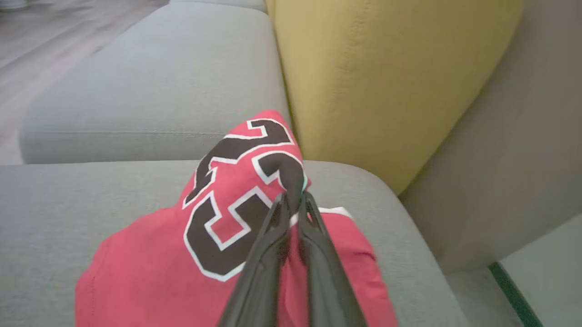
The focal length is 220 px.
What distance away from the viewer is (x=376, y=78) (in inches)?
13.93

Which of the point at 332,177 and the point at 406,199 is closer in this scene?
the point at 332,177

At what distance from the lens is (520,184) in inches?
14.67

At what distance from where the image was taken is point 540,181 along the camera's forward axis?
0.35 m

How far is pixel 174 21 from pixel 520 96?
99.5cm

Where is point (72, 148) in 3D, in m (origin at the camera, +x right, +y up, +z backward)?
(-0.401, 0.060, -0.395)

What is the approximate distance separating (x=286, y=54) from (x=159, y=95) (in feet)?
1.52

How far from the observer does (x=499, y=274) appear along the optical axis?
619mm

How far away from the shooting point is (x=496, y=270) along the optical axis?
624 mm

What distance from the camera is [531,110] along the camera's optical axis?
34.5cm

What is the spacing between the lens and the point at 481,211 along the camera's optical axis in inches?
17.42

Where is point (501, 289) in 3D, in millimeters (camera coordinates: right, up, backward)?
(595, -308, -606)

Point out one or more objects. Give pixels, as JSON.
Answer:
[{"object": "garment", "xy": [218, 227]}]

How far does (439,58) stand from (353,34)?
14.2cm

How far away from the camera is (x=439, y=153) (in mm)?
516

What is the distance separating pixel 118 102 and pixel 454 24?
23.00 inches

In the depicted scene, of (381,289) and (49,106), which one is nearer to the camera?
(381,289)

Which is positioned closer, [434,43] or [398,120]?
[434,43]
